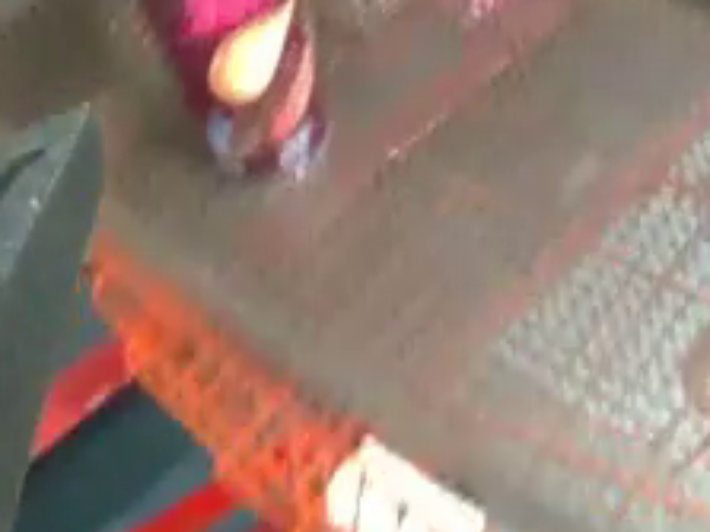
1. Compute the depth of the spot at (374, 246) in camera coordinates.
485mm
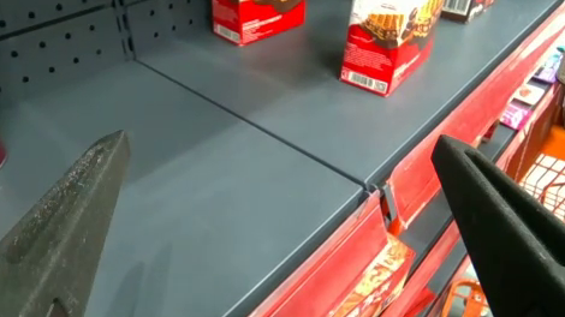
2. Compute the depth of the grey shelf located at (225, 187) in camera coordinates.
259mm
